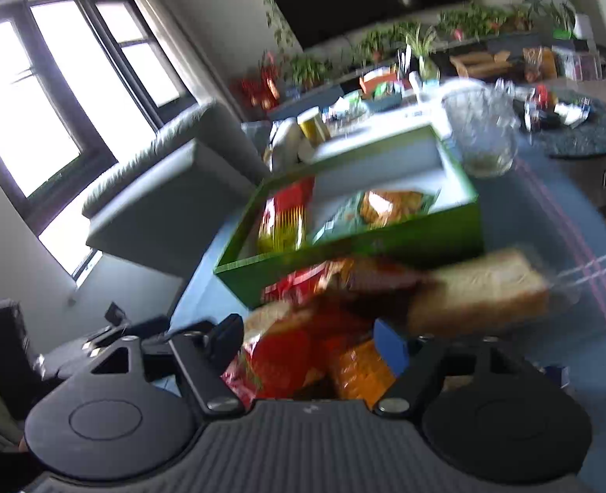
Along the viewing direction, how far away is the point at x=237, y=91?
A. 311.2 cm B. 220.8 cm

B

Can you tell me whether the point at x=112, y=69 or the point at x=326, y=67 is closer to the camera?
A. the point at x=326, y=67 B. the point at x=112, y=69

B

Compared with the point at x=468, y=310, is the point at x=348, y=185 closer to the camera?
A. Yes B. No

B

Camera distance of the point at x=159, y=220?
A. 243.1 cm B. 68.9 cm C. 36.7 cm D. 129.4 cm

B

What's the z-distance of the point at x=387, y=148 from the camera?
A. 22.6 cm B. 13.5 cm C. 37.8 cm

C

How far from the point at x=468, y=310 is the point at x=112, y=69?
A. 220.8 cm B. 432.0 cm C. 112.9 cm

A

